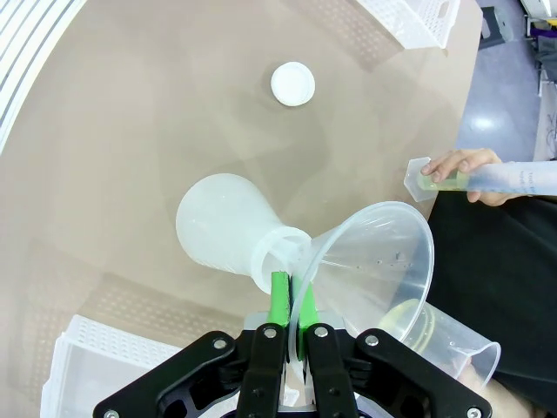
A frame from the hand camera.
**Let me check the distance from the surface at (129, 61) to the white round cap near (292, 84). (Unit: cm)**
19.0 cm

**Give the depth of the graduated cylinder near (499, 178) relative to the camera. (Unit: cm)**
31.3 cm

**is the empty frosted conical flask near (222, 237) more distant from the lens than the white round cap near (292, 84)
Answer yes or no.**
No

